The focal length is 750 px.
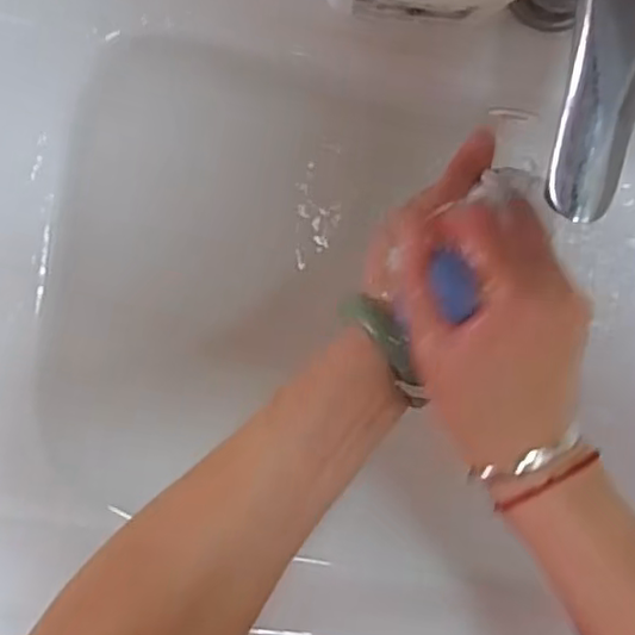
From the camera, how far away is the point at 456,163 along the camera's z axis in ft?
1.268

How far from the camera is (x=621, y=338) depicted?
52.6 cm

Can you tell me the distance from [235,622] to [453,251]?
18.0 cm

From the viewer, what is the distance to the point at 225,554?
1.041ft

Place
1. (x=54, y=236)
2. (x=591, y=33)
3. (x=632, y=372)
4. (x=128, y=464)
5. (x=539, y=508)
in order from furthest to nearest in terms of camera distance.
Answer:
(x=632, y=372), (x=128, y=464), (x=54, y=236), (x=539, y=508), (x=591, y=33)

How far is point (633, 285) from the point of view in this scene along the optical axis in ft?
1.703

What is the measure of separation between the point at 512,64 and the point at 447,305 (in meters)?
0.169

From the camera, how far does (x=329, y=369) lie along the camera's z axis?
0.342 metres

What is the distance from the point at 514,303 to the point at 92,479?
0.285 m

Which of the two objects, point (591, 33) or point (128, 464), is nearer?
point (591, 33)

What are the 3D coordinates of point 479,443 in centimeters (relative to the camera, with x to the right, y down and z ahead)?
(7.1, 5.5, 32.5)

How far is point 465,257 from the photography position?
308 mm

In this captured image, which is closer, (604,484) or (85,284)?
(604,484)

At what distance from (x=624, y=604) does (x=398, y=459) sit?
20.3cm

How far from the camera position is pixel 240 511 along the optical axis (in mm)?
323

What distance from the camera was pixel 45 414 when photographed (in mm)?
440

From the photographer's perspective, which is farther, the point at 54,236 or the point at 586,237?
the point at 586,237

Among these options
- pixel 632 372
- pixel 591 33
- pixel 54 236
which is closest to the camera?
pixel 591 33

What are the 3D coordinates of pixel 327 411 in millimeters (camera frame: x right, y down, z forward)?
(5, 42, 342)

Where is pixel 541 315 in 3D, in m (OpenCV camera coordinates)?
(0.091, -0.001, 0.298)

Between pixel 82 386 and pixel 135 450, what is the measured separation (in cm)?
5.3

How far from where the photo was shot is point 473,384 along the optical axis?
0.312 metres

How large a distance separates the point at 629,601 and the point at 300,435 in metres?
0.151
